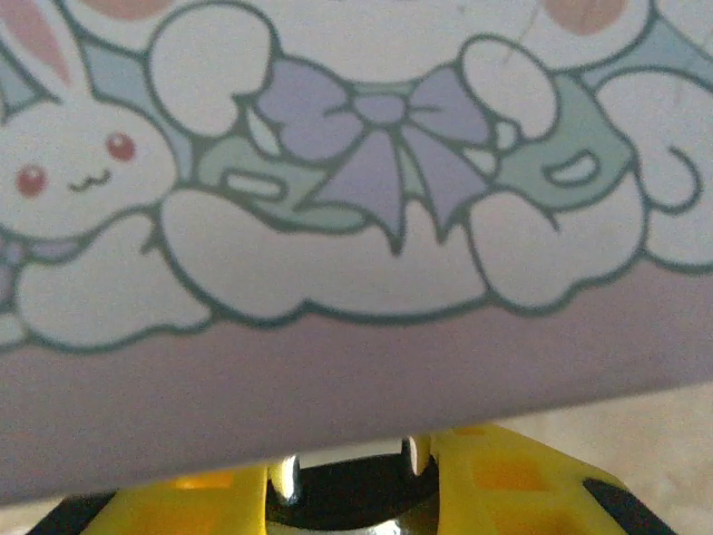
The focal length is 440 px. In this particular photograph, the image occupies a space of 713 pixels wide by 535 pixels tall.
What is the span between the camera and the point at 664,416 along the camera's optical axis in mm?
122

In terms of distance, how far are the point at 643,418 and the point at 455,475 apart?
8.6 centimetres

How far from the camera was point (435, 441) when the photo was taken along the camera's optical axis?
0.074 m

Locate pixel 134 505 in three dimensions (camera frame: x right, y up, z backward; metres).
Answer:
(-0.028, -0.030, -0.056)

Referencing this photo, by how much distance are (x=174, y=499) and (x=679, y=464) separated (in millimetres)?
133

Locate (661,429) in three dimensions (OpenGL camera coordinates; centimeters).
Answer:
(8.7, -4.4, -12.1)

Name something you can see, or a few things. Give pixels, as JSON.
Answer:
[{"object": "dark padlock", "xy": [357, 495]}]

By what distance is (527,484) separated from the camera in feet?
0.209

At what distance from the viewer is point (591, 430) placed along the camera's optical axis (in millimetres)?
117

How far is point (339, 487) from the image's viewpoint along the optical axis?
74 millimetres

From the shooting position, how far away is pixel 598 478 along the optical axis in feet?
0.210

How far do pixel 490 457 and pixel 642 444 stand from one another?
0.079 m

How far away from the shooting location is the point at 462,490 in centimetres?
6.1

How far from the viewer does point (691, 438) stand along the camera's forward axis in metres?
0.123
